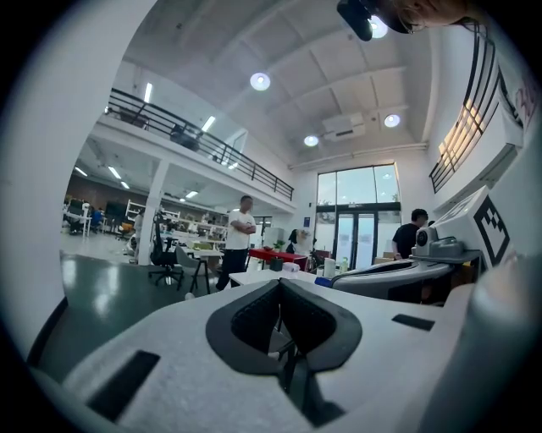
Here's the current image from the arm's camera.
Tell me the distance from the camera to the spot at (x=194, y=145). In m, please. Close to 2.93 m.
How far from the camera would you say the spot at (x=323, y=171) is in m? It's roughly 5.59 m from the lens.
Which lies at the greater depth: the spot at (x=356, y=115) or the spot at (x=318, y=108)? The spot at (x=318, y=108), by depth.
